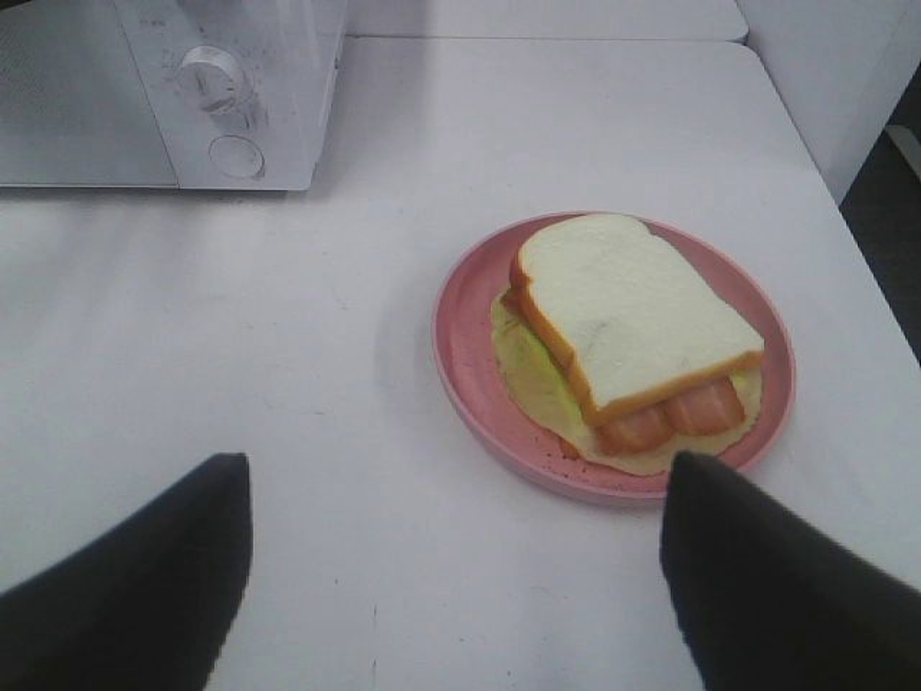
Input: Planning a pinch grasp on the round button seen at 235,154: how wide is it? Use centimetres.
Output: 3.5 cm
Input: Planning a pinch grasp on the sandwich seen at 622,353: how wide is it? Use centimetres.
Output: 16.1 cm
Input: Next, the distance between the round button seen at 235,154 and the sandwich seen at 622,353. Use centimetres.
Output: Roughly 29.3 cm.
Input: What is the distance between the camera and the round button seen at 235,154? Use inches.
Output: That's 19.4 in.
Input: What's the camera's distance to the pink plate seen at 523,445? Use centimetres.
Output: Its depth is about 39.6 cm.
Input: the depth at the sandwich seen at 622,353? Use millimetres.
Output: Roughly 384 mm from the viewpoint.
